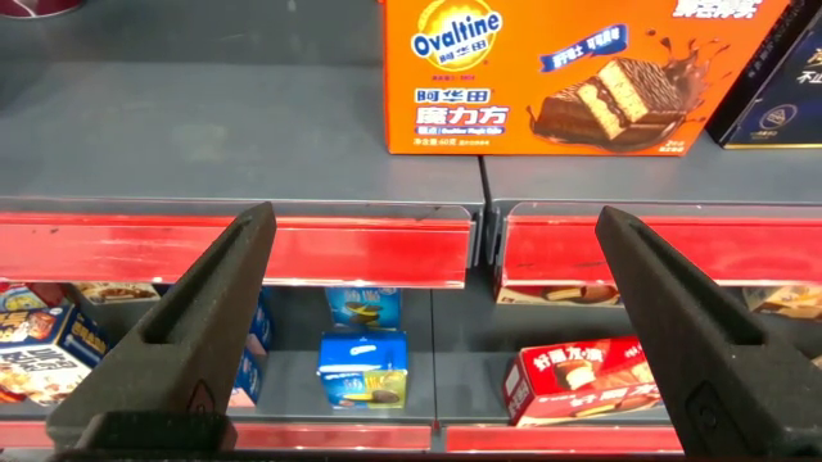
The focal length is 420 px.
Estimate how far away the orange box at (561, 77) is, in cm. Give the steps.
Physical span ≈ 17.8 cm
Opposite edges: (385, 77), (735, 77)
Apparent span = 735 - 385 = 350 px
Distance from the camera = focal length * physical span / apparent span = 420 * 17.8 / 350 = 21.4 cm
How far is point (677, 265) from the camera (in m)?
0.097
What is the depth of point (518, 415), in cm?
52.5
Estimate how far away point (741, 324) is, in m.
0.082
